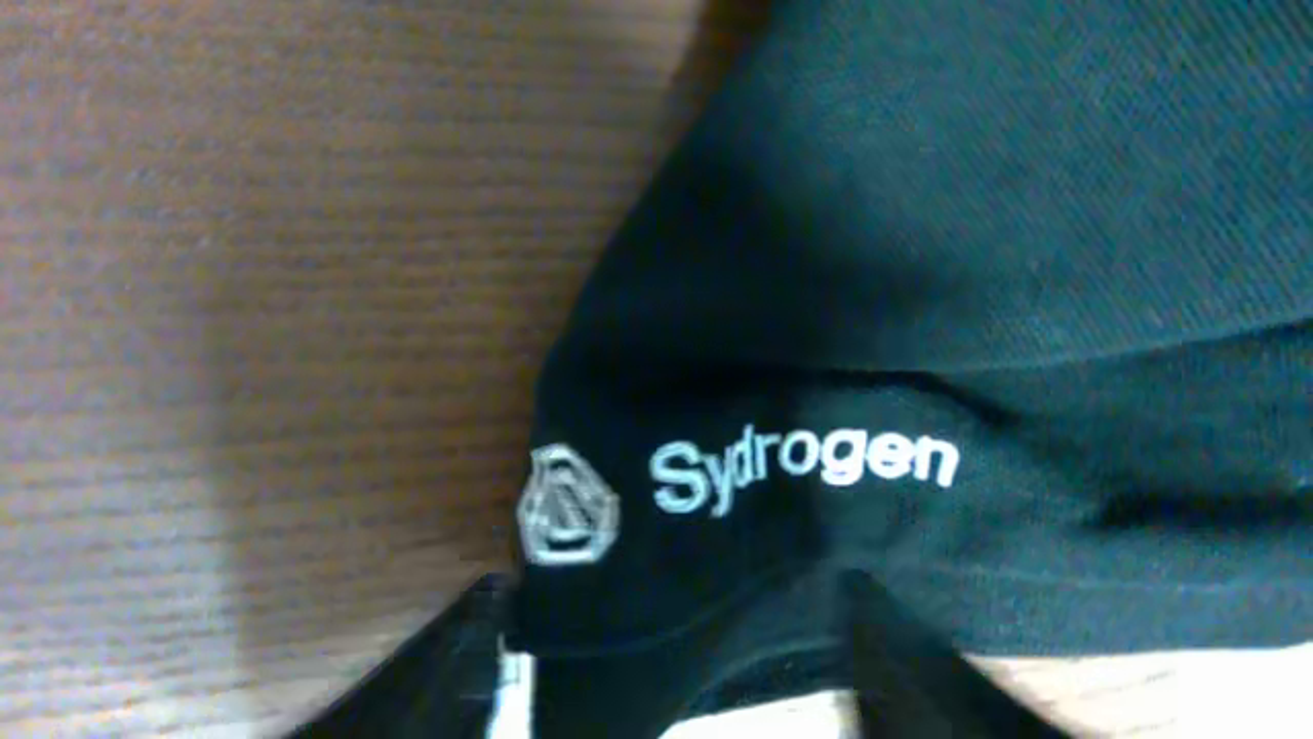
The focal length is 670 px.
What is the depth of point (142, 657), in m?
0.09
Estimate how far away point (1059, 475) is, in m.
0.11
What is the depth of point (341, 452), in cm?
9.7
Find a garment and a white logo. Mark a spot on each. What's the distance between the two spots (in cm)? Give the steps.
Garment: pixel (928, 370), depth ≈ 10.1 cm
White logo: pixel (567, 512), depth ≈ 8.6 cm
Gap in the image plane ≈ 5.6 cm
Depth gap = 10.1 - 8.6 = 1.5 cm
Distance = √(gap in the image plane² + depth gap²) = √(5.6² + 1.5²) = 5.8 cm
